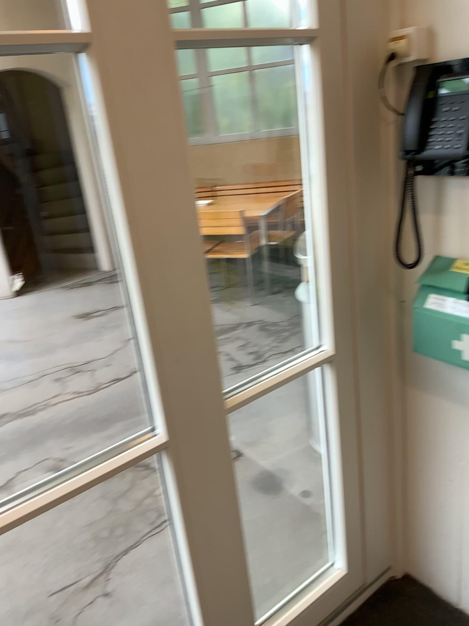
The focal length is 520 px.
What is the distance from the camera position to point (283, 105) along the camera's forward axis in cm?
160

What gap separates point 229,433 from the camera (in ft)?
8.25

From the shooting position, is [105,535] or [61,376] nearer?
[105,535]

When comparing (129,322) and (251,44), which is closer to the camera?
(251,44)

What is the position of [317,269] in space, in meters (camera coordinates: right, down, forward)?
(0.22, -0.10, 1.34)

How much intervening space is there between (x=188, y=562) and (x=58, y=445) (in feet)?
5.85

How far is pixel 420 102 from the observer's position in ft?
3.96

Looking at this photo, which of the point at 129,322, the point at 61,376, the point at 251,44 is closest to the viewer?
the point at 251,44

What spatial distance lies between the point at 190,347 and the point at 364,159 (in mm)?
648

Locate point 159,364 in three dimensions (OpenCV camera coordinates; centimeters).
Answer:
(-15, 12, 106)

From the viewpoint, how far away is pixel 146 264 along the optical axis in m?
1.00

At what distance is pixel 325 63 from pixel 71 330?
11.7 feet

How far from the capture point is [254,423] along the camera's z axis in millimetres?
2371

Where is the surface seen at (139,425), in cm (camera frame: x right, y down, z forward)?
(-53, 67, 294)

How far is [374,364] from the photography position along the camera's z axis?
1.53 metres

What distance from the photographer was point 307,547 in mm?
1968

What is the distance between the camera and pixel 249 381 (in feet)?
4.23

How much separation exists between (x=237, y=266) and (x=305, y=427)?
0.69 meters

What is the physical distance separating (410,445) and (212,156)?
1.27 meters

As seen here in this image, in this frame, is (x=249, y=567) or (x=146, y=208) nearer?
(x=146, y=208)

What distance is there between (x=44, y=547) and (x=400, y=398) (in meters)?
1.55

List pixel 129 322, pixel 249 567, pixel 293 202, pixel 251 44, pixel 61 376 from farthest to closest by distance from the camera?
pixel 61 376
pixel 129 322
pixel 249 567
pixel 293 202
pixel 251 44

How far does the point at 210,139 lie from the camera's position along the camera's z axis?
200 cm
